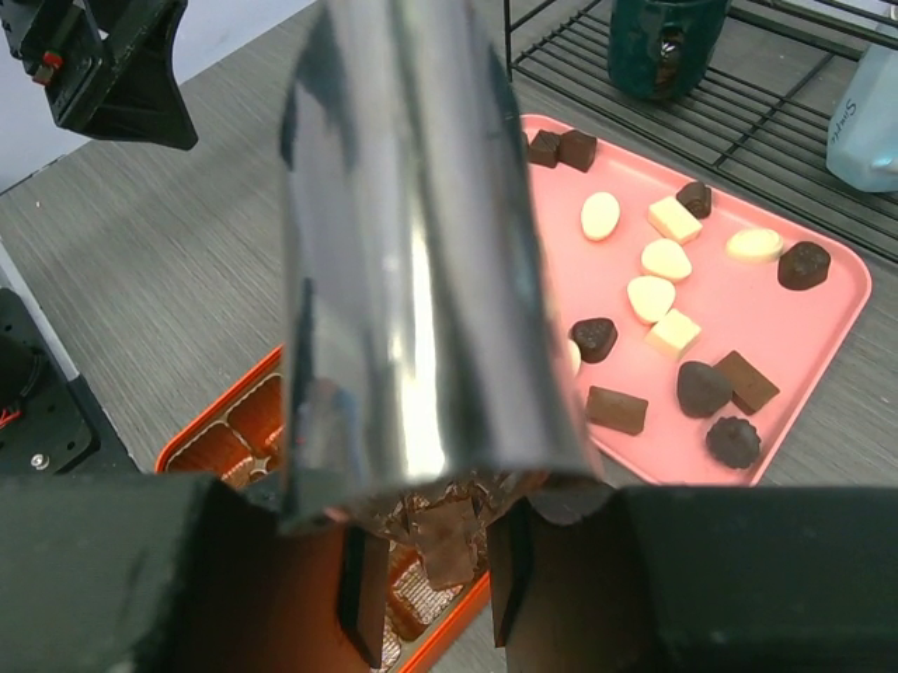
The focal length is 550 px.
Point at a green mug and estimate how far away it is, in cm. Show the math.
Pixel: (662, 42)
Edge pixels: (609, 49), (713, 49)
Size in pixels = 713 - 609 = 104 px
Physical size ~ 7.9 cm
Distance from the camera = focal length * physical size / size in pixels = 550 * 7.9 / 104 = 41.8 cm
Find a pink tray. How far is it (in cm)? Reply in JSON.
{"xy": [787, 332], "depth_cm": 35.5}
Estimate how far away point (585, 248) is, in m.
0.41
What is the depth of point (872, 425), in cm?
32.2
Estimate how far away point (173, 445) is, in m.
0.32
